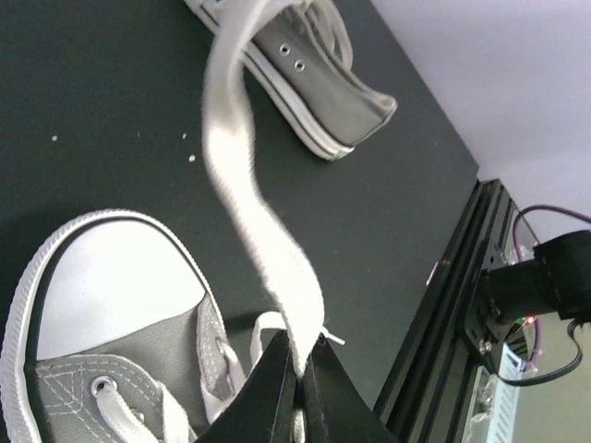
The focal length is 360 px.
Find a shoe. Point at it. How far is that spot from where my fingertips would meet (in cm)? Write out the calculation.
Where the fingertips would meet: pixel (299, 349), depth: about 9.6 cm
Shoe: pixel (300, 51), depth: about 29.6 cm
Forward = object depth - fingertip depth = 29.6 - 9.6 = 20.0 cm
Right of the fingertips: about 0.2 cm
Down from the fingertips: about -17.5 cm
Total distance = sqrt(forward^2 + right^2 + down^2) = sqrt(20.0^2 + 0.2^2 + (-17.5)^2) = 26.6 cm
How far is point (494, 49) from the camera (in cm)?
55.1
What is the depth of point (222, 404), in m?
0.140
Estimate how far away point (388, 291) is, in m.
0.334
